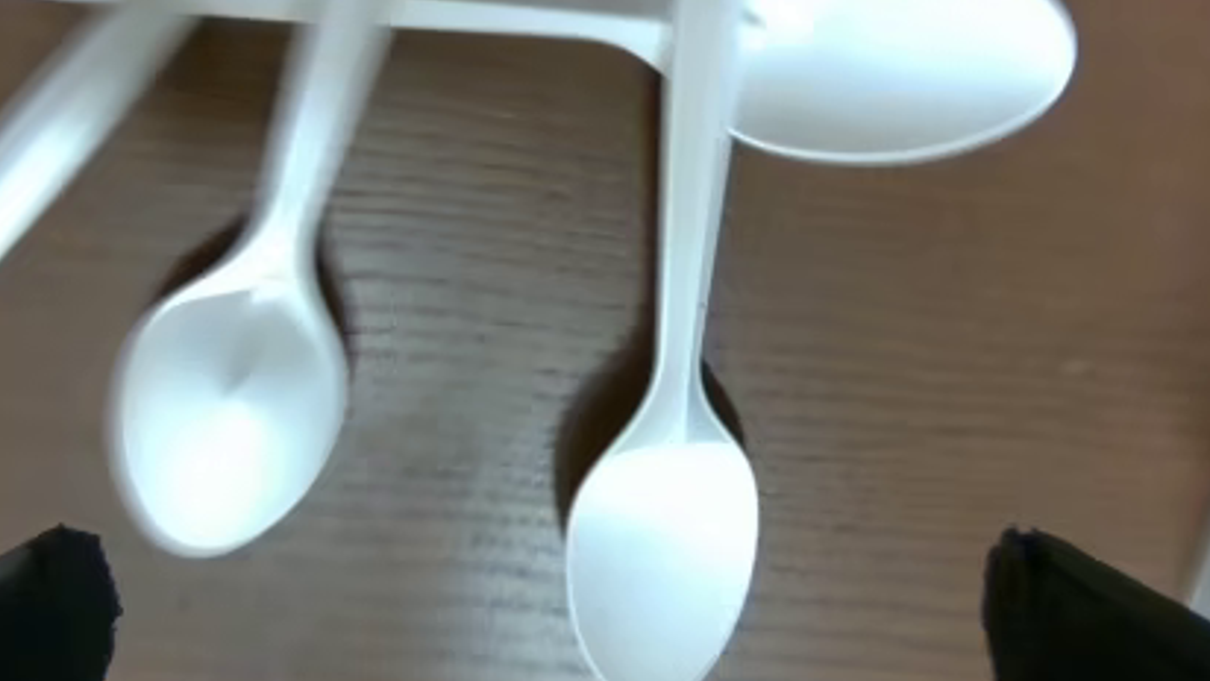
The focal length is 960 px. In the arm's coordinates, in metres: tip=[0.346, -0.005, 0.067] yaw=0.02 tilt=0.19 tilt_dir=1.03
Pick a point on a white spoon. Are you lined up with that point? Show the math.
White spoon: pixel (665, 509)
Where the gripper would land: (488, 312)
Gap right in the picture ≈ 0.031 m
Gap up in the picture ≈ -0.034 m
Picture right, in the arm's axes = (cos(yaw), sin(yaw)) = (cos(0.02), sin(0.02)) = (1.000, 0.020)
Picture up, in the arm's axes = (-sin(yaw), cos(yaw)) = (-0.020, 1.000)
Move = gap right · picture right + gap up · picture up = 0.031 · (1.000, 0.020) + (-0.034) · (-0.020, 1.000) = (0.032, -0.033) m
Target = tip + move = (0.346, -0.005) + (0.032, -0.033) = (0.378, -0.038) m
Distance to move = √(0.032² + (-0.033)²) = 0.046 m
Lined up (within 0.02 m)? 0.046 ≥ 0.02, so no
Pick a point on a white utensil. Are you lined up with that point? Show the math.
White utensil: pixel (227, 406)
Where the gripper would land: (488, 312)
Gap right in the picture ≈ -0.042 m
Gap up in the picture ≈ -0.010 m
Picture right, in the arm's axes = (cos(yaw), sin(yaw)) = (cos(0.02), sin(0.02)) = (1.000, 0.020)
Picture up, in the arm's axes = (-sin(yaw), cos(yaw)) = (-0.020, 1.000)
Move = gap right · picture right + gap up · picture up = -0.042 · (1.000, 0.020) + (-0.010) · (-0.020, 1.000) = (-0.042, -0.011) m
Target = tip + move = (0.346, -0.005) + (-0.042, -0.011) = (0.304, -0.016) m
Distance to move = √((-0.042)² + (-0.011)²) = 0.043 m
Lined up (within 0.02 m)? 0.043 ≥ 0.02, so no
